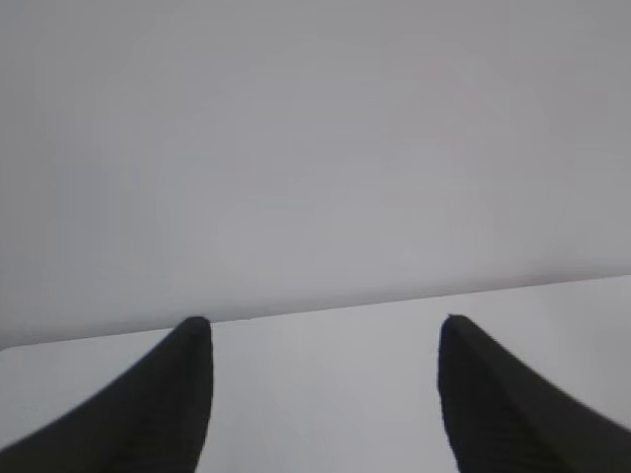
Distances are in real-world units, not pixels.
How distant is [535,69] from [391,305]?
0.285m

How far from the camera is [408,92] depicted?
1.442 feet

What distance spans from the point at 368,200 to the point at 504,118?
0.487 ft

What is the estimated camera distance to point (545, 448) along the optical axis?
7.0cm

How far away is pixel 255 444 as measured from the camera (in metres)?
0.448

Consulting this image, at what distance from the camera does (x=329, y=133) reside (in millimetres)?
458

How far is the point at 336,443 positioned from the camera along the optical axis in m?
0.441

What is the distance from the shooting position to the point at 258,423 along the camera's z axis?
1.525 ft

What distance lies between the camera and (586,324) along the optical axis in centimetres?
52.5

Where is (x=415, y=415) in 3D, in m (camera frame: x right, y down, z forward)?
(0.090, 0.161, 0.456)

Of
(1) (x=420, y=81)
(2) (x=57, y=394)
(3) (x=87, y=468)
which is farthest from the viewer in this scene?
(2) (x=57, y=394)

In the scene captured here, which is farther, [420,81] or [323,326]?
[323,326]

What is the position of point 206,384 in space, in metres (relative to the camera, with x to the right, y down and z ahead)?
(-0.024, 0.032, 0.111)

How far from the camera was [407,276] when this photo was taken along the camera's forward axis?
22.76 inches

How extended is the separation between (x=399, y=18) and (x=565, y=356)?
0.354 m

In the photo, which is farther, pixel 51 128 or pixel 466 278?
pixel 466 278

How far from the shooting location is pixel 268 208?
50.6cm

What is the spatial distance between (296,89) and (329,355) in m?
0.269

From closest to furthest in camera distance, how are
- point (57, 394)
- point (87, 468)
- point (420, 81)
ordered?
point (87, 468) → point (420, 81) → point (57, 394)

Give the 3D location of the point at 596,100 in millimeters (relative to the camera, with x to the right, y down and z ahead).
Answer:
(257, -124, 458)

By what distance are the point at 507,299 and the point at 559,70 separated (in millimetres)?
251

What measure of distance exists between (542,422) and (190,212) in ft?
1.507

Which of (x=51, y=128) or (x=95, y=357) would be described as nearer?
(x=51, y=128)
